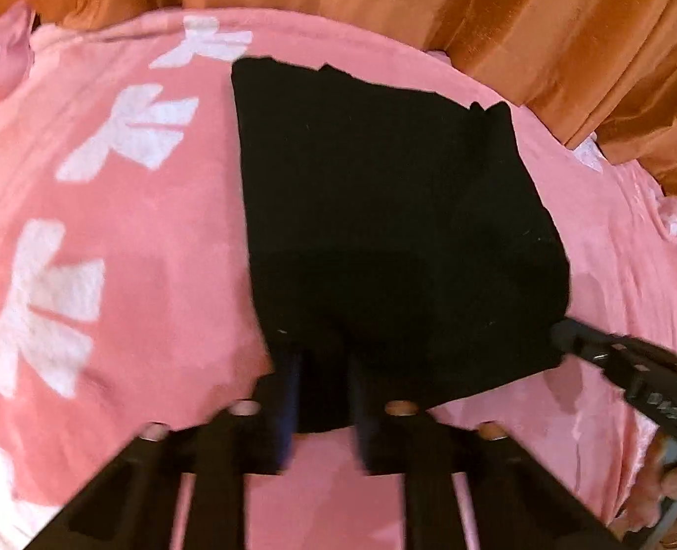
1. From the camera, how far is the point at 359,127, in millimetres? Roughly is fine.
191 mm
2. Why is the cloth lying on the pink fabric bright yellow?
The cloth lying on the pink fabric is black, not yellow.
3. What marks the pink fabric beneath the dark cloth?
White flower-like shapes
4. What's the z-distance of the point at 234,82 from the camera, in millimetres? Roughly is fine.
192 mm
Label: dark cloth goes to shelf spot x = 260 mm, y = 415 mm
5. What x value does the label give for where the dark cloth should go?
260 mm
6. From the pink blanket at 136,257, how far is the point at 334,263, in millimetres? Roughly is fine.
107 mm
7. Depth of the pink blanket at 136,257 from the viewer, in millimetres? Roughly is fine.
135 mm
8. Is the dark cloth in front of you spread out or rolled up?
Spread
